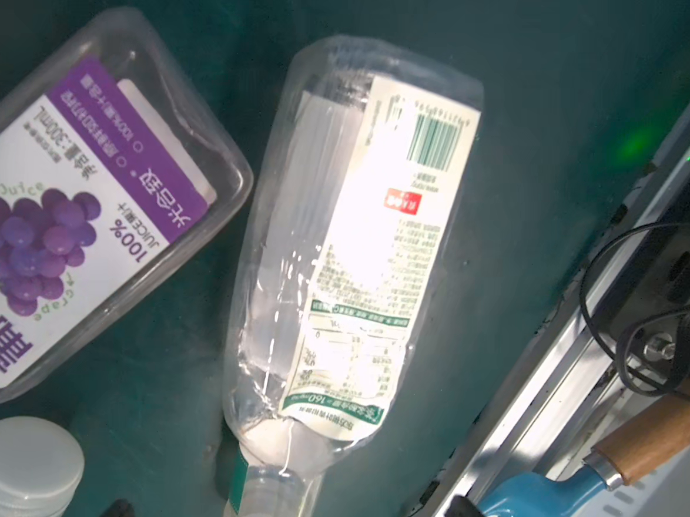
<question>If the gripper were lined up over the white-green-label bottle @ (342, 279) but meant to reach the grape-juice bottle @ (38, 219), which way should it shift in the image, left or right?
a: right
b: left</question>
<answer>b: left</answer>
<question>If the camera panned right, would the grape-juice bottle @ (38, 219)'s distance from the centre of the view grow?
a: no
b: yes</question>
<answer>b: yes</answer>
